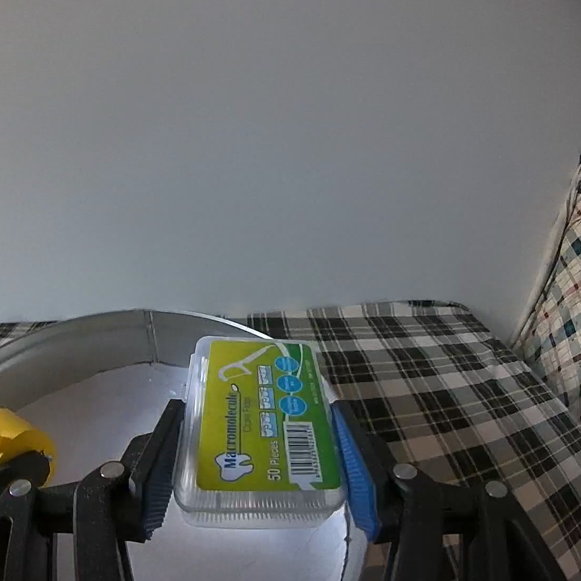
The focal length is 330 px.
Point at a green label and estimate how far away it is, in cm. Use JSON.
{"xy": [265, 435], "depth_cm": 9.6}
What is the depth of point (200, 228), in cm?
32.8
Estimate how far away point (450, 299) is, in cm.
40.0
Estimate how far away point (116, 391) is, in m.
0.243
